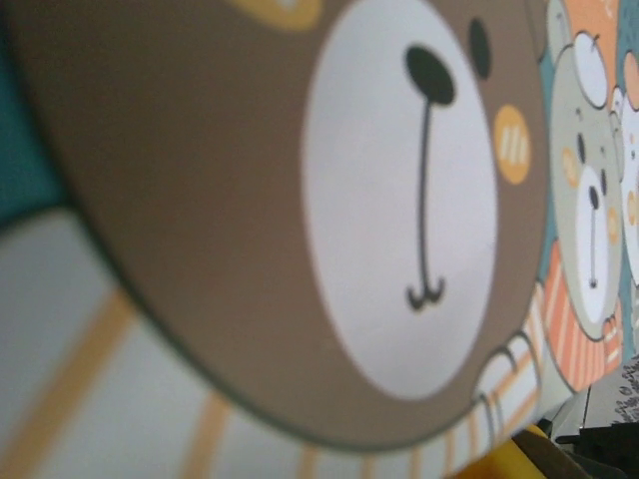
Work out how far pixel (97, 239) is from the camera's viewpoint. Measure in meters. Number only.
0.026
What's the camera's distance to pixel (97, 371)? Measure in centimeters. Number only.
2.6
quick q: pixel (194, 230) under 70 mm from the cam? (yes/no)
Yes.
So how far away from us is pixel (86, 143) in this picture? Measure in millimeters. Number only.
25
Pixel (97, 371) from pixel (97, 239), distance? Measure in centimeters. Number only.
0.9
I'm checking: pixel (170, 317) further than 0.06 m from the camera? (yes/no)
No.
